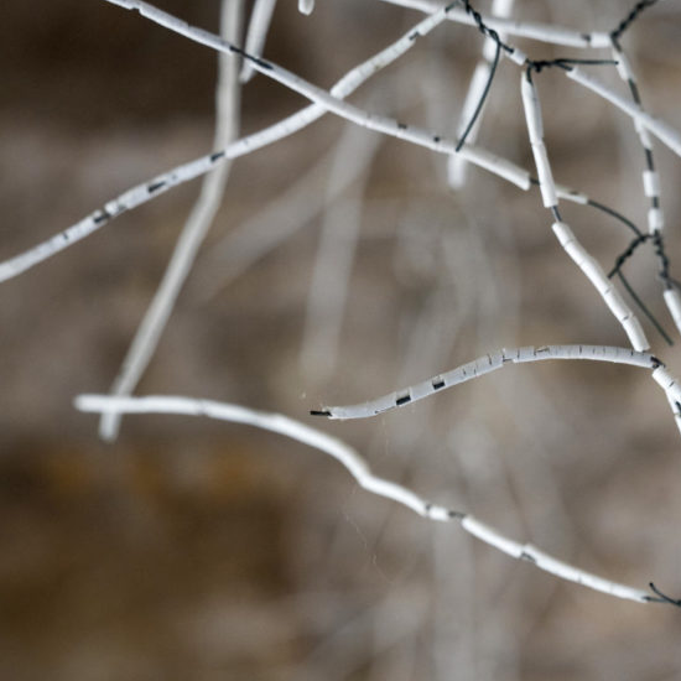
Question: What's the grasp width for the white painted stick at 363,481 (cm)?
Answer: 0.7

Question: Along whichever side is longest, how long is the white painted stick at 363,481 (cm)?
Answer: 20.0

